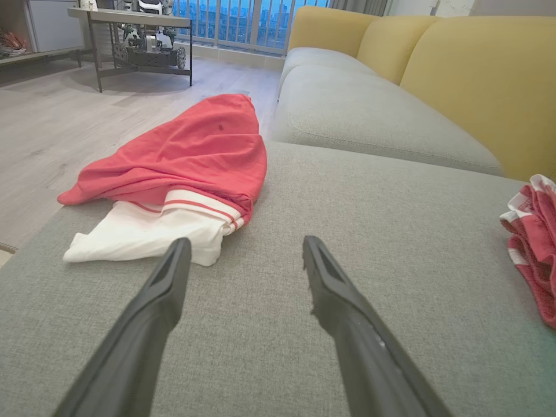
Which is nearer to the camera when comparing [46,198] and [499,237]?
[499,237]

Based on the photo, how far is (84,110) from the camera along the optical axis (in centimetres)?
142.6

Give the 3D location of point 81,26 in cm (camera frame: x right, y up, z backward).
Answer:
(-152.3, 142.5, -196.3)

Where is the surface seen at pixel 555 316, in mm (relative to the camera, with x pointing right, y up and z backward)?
(217, -85, -239)

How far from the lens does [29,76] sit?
1780mm

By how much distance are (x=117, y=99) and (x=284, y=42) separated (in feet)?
7.67

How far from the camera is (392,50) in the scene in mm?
1636

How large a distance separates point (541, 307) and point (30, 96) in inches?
88.18

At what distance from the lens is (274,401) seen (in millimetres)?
177

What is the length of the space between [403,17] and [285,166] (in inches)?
71.90

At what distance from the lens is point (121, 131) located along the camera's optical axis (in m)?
1.30

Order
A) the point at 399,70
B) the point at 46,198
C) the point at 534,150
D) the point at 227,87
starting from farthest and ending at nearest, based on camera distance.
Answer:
the point at 227,87 > the point at 399,70 > the point at 46,198 > the point at 534,150

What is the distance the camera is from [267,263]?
25.0 cm

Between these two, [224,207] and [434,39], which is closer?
[224,207]

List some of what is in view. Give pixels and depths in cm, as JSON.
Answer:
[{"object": "yellow backrest", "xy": [500, 75], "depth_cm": 83.3}]

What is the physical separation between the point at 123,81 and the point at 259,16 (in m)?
1.94

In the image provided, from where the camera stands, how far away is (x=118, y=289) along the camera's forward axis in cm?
20.9

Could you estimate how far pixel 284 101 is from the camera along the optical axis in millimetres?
951
